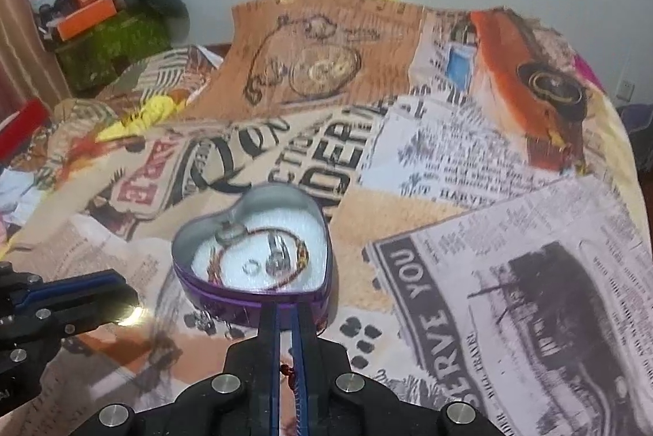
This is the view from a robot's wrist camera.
**To tow the newspaper-print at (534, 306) further from the centre of the photo, which side of it should the rope be tied to, left or right?**
right

**To push the newspaper-print off the nearer of the photo's left and right edges, which side of it do I poke, right or left?**
left

